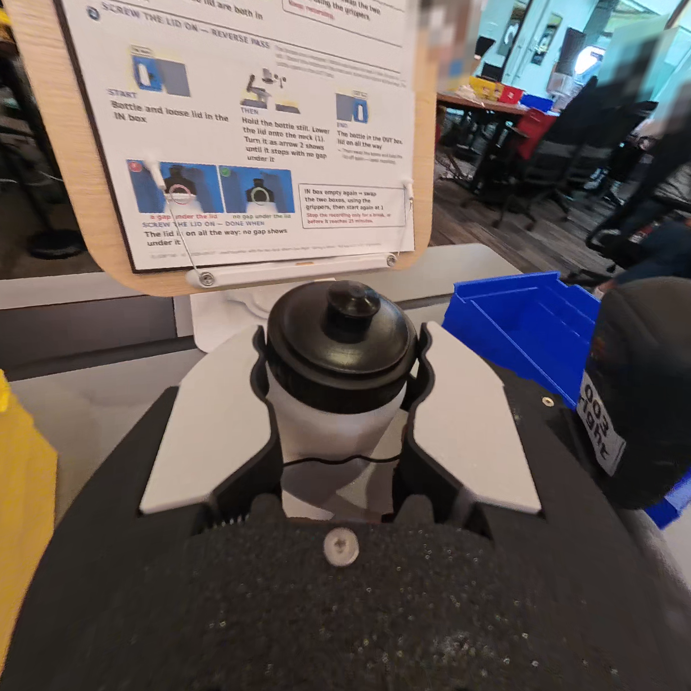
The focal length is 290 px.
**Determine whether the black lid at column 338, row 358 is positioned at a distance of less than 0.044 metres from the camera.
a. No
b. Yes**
a

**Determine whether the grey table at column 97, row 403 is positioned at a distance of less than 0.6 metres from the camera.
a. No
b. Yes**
b

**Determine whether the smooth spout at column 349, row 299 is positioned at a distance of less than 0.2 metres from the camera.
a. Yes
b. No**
a

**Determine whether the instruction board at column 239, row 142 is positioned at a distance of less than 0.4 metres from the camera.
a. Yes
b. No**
a

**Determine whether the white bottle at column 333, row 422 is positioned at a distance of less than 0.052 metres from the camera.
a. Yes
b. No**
b

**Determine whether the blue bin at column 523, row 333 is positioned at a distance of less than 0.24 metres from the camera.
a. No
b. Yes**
a

